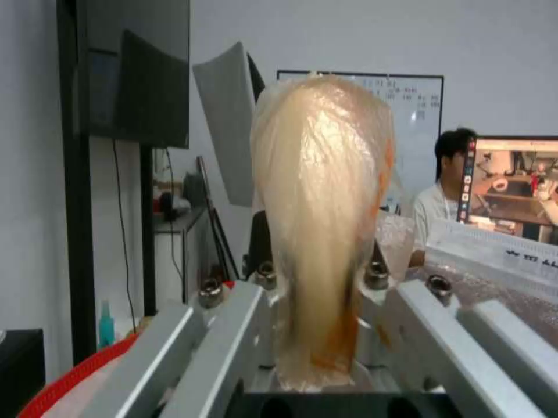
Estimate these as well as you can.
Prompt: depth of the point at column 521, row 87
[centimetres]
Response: 274.6 cm

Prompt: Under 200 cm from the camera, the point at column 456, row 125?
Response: nope

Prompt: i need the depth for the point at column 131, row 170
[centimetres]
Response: 120.6 cm

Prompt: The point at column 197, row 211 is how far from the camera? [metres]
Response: 2.395 m

